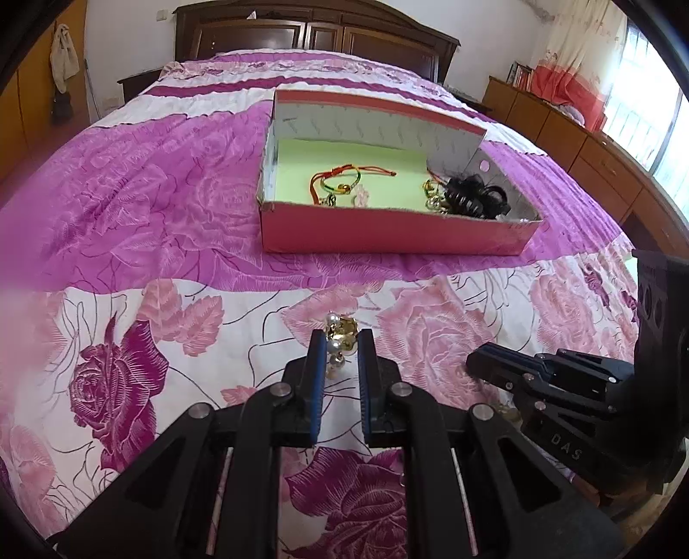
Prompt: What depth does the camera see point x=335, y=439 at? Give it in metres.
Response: 0.118m.

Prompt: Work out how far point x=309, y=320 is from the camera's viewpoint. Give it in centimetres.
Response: 16.1cm.

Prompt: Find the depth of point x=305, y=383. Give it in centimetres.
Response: 8.1cm.

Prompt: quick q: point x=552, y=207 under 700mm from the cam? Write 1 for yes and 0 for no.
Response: 1

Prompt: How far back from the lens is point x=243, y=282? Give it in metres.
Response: 0.169m.

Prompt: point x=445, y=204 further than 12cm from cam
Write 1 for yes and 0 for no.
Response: 1

